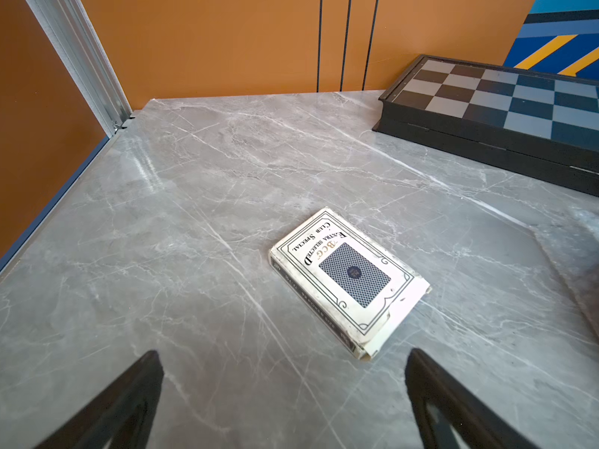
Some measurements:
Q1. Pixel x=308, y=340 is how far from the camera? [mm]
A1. 163 millimetres

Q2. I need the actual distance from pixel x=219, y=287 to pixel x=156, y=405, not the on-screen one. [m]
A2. 0.101 metres

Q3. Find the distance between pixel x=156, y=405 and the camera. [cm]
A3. 8.7 centimetres

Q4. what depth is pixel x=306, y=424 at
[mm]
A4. 137 millimetres

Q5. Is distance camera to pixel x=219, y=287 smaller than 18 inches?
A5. yes

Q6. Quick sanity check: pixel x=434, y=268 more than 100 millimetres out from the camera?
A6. yes

